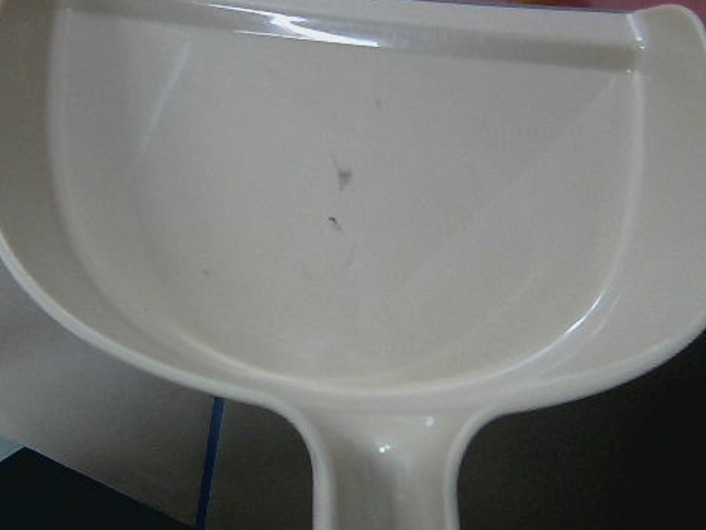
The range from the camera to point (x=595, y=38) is 24.2 cm.
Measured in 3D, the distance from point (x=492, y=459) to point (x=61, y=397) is 43.4 cm.
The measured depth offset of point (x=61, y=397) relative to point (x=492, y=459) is 15.9 cm.
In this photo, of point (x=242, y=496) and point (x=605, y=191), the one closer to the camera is point (x=605, y=191).
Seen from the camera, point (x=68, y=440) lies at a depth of 72.3 cm.
